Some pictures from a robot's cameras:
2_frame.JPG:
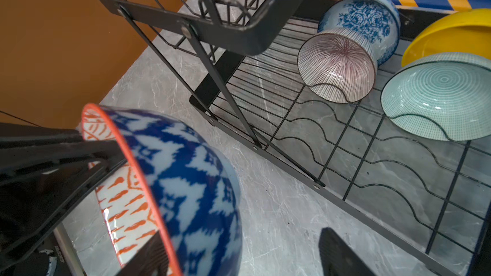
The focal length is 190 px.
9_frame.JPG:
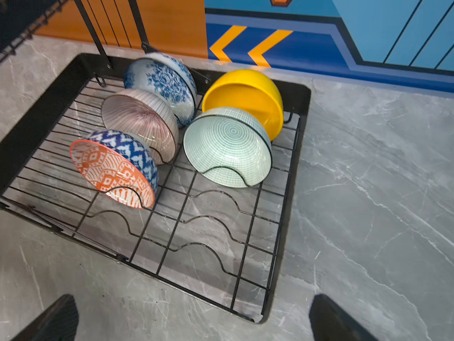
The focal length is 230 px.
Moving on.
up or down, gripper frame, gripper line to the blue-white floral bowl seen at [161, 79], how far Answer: up by 4.8 cm
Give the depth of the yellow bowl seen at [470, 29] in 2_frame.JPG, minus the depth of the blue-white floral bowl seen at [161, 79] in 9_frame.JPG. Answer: -16.1 cm
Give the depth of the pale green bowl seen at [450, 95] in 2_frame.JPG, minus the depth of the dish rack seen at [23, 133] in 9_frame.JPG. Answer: -12.9 cm
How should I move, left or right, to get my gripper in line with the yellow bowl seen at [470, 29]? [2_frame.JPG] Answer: right
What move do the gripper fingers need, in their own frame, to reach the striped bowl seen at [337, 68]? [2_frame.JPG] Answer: right by 15.3 cm, up by 2.6 cm and forward by 26.8 cm
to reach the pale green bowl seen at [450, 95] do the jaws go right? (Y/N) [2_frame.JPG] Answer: Y
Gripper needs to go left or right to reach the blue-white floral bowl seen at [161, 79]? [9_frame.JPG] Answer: left
